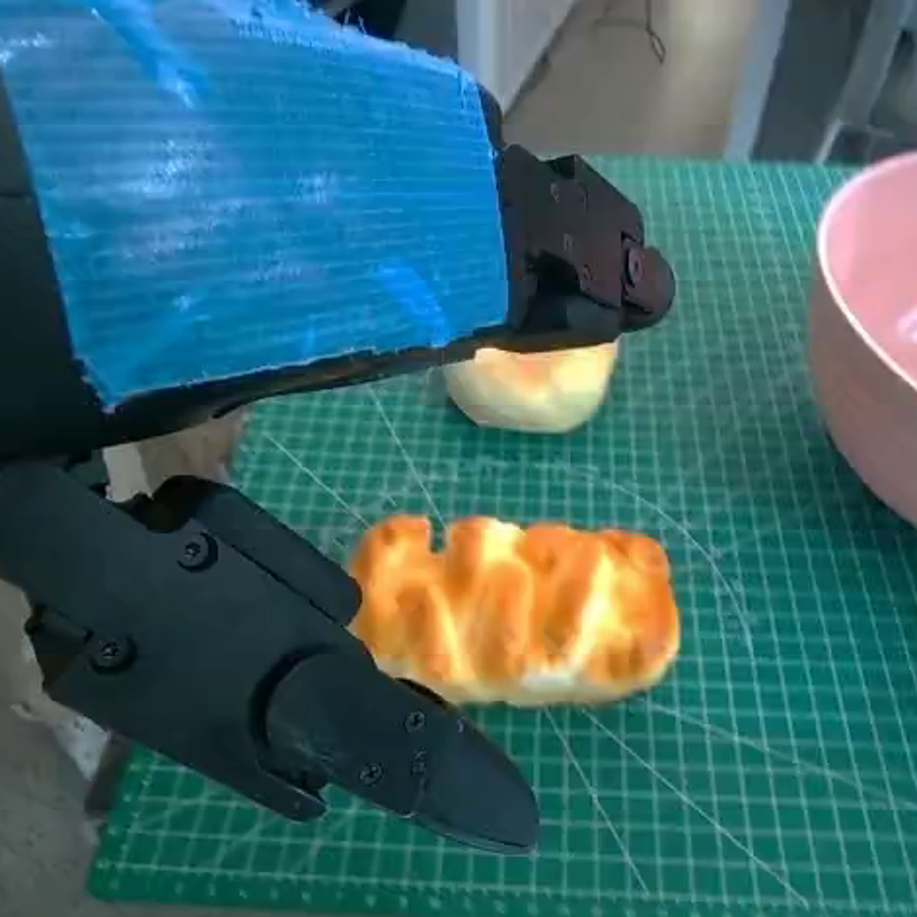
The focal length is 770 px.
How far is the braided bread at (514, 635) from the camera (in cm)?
24.9
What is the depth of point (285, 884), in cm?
22.6
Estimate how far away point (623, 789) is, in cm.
24.4
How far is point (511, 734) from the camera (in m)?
0.255
